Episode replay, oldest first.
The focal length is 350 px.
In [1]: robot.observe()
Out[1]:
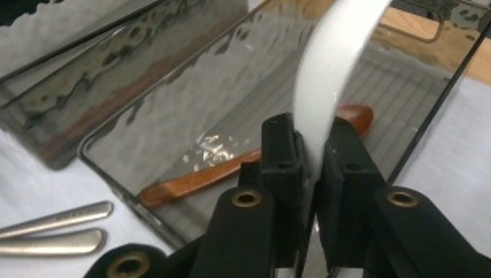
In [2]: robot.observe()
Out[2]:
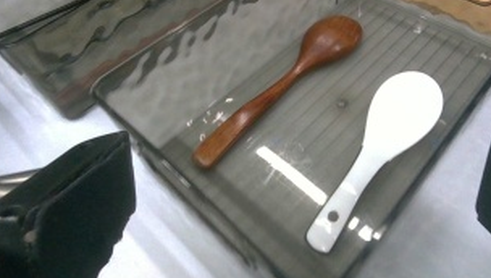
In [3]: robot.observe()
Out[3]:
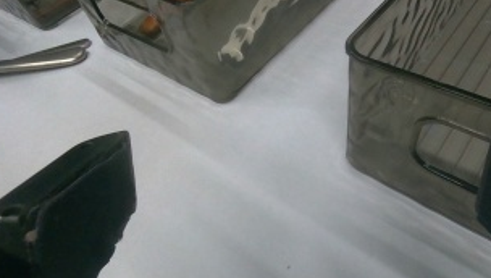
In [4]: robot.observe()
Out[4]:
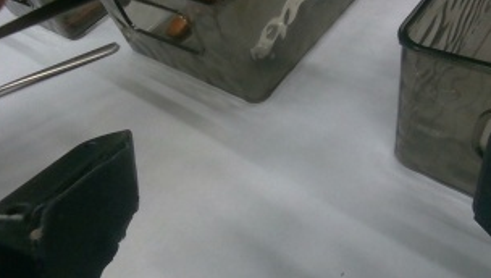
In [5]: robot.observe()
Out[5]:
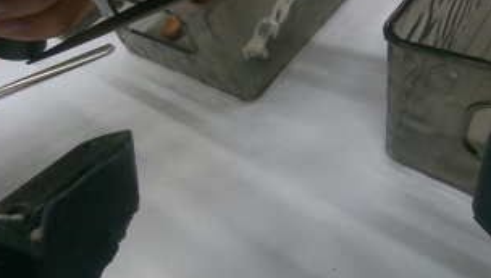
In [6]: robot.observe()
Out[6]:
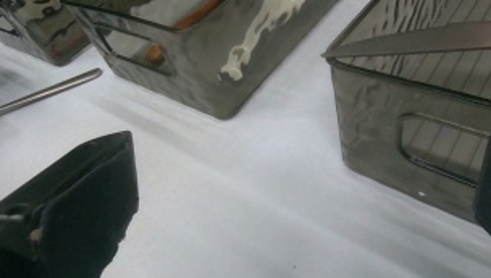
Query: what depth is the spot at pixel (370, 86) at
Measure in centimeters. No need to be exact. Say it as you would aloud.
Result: Fourteen centimetres
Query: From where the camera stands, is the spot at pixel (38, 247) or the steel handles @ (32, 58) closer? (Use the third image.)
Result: The spot at pixel (38, 247)
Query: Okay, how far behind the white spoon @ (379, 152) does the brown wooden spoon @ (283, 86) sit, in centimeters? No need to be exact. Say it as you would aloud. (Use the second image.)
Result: Five centimetres
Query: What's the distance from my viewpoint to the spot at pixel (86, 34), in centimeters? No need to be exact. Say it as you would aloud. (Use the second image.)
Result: Twenty-four centimetres
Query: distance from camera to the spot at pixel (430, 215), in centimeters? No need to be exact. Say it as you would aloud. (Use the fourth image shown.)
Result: Fifteen centimetres
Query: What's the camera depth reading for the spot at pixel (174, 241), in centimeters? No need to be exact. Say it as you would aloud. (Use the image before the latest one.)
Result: Nineteen centimetres
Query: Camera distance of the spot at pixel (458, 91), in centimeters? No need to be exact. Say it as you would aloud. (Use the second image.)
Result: Twenty-four centimetres
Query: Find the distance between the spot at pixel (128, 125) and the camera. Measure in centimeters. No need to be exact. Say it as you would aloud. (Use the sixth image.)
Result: Twenty-eight centimetres
